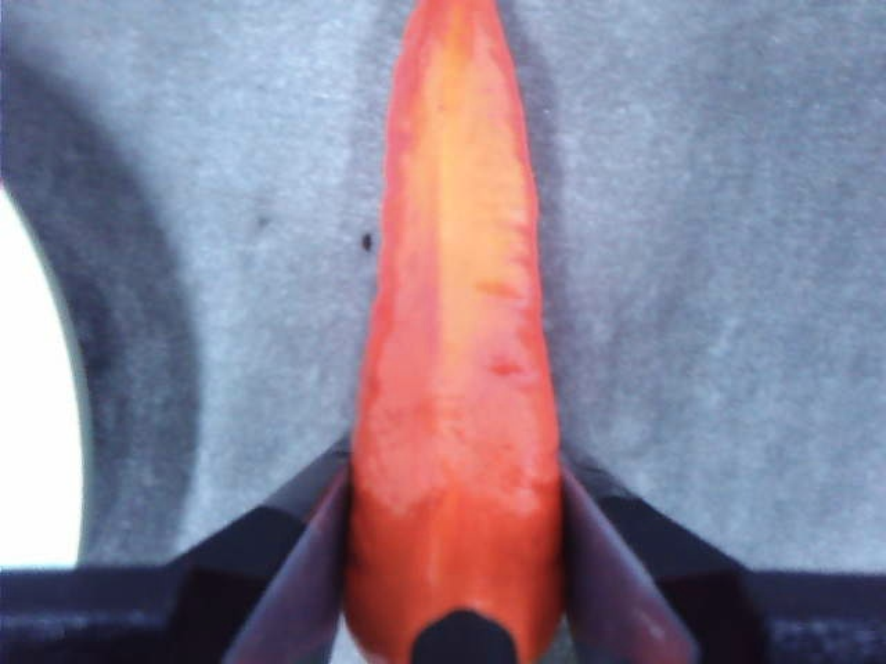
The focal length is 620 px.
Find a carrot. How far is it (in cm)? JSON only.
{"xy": [457, 526], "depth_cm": 9.3}
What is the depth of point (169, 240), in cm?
14.5
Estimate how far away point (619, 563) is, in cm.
8.3
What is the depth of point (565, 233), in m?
0.138
